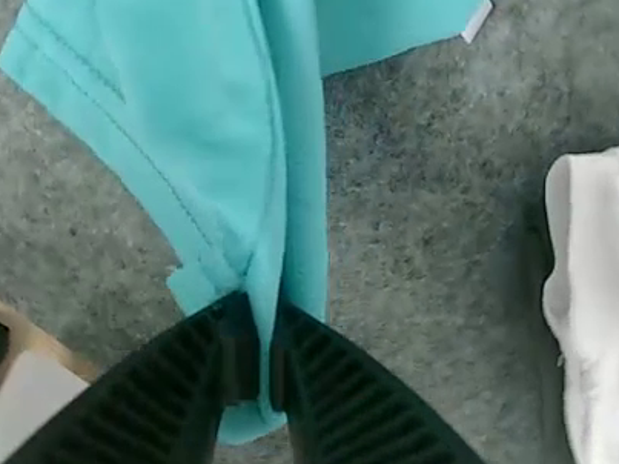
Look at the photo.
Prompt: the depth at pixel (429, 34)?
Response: 221 mm

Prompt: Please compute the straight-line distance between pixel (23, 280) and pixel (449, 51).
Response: 156 mm

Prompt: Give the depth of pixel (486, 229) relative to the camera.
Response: 245 mm

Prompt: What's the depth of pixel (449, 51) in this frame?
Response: 224 mm

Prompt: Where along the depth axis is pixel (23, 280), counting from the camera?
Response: 223 mm

